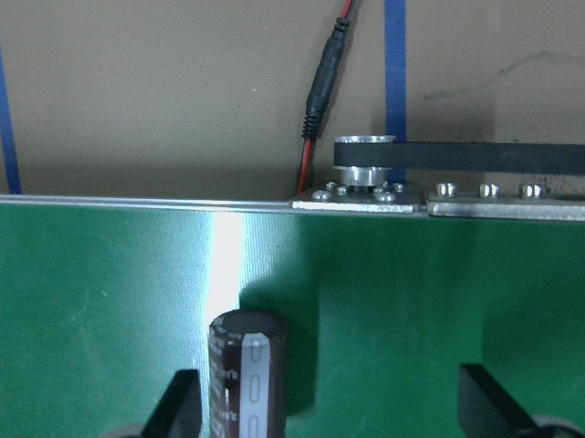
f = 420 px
Given the point at 142,90 and the point at 264,332, the farther one from the lens is the point at 142,90.
Seen from the camera, the point at 319,253 lies at a depth of 163 mm.
In the depth comparison of the point at 156,379 and the point at 57,192, the closer one is the point at 156,379.
For the point at 501,237 versus the point at 291,289, the deeper object is the point at 291,289.
